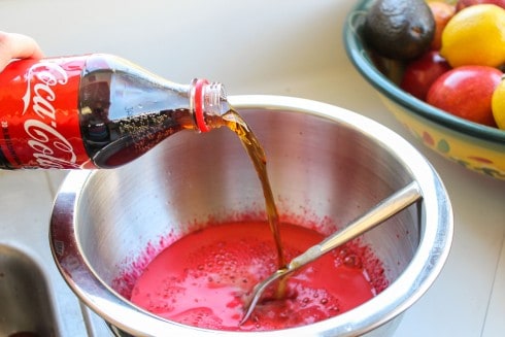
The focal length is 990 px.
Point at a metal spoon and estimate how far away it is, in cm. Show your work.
Position in the image: (340, 239)
Opposite edges: (239, 324), (418, 188)
Span in pixels = √((418 − 239)² + (324 − 188)²) = 225 px
Actual span ≈ 16.3 cm
Distance = focal length × actual span / span in pixels = 990 × 16.3 / 225 = 71.7 cm
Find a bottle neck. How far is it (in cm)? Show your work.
Position in the image: (206, 103)
Opposite edges: (205, 131), (207, 80)
Span in pixels = √((207 − 205)² + (131 − 80)²) = 51 px
Actual span ≈ 3.3 cm
Distance = focal length × actual span / span in pixels = 990 × 3.3 / 51 = 64.1 cm
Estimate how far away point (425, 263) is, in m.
0.634
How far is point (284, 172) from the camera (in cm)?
82.9
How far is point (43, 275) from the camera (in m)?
0.764
